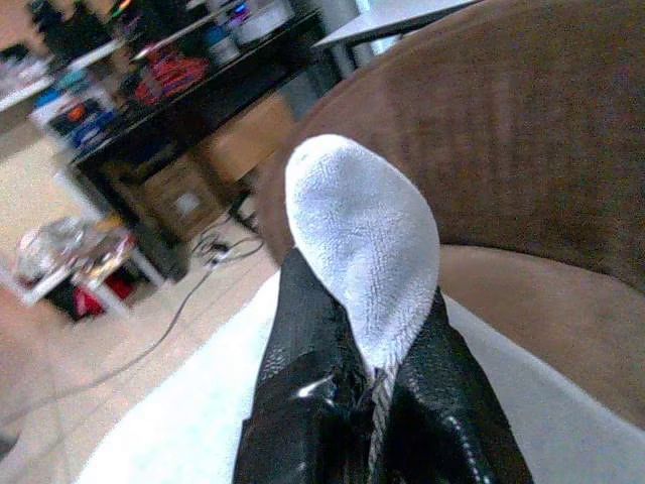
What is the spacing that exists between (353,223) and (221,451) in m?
0.049

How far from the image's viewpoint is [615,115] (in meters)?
0.485

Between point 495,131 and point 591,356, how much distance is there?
33.4 cm

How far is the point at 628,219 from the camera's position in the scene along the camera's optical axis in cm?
50.6

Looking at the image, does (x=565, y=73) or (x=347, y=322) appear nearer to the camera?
(x=347, y=322)

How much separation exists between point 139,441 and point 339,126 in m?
0.713

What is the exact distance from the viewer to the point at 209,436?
0.257ft

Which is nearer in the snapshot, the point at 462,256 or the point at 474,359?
the point at 474,359

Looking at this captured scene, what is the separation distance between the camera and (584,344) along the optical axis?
1.672ft

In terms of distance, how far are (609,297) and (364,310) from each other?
0.628 m

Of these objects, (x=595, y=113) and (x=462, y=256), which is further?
(x=462, y=256)

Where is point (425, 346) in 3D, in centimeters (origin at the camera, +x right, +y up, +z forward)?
(1.6, -1.6, 6.2)

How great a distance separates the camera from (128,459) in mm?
81

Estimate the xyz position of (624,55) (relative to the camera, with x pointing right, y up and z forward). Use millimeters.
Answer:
(352, 212, 471)

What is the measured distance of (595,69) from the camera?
49.7cm

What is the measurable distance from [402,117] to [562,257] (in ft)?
1.128

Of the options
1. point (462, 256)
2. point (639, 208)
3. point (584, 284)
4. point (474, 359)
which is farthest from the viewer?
point (462, 256)

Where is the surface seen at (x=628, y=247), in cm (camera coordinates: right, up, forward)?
(39.6, -1.3, 52.2)

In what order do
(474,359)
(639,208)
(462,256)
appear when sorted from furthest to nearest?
(462,256) > (639,208) > (474,359)

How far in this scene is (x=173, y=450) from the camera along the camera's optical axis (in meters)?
0.079

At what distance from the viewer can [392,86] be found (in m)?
0.713

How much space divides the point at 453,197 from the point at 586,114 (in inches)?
9.18

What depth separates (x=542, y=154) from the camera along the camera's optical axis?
0.569 m
